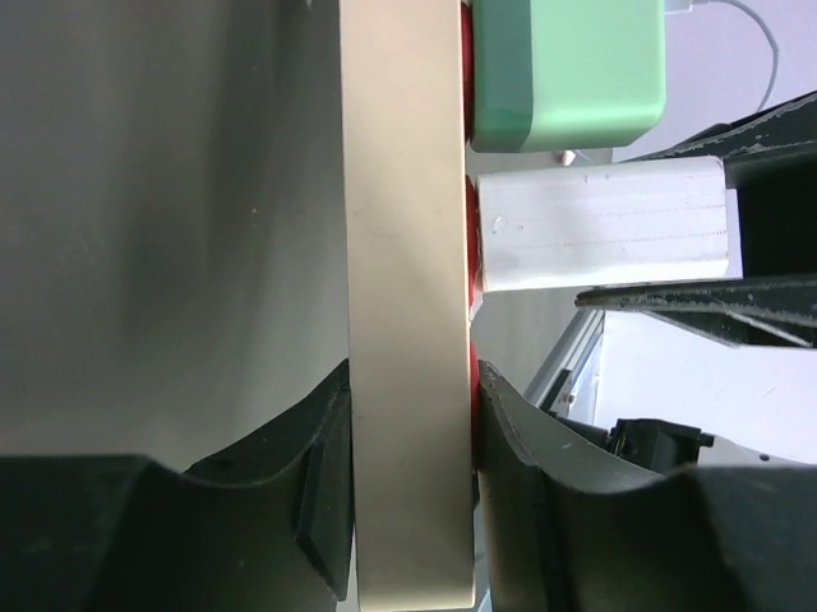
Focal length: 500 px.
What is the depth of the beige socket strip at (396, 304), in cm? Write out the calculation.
Actual size: about 2.7 cm
Edges: (349, 306), (465, 302)
Size in the image = sqrt((465 - 349)^2 + (306 - 302)^2) = 116 px
Distance from the camera = focal length * actual size / size in the image = 500 * 2.7 / 116 = 11.6 cm
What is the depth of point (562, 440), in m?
0.087
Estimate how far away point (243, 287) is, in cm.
15.6
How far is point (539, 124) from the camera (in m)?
0.115
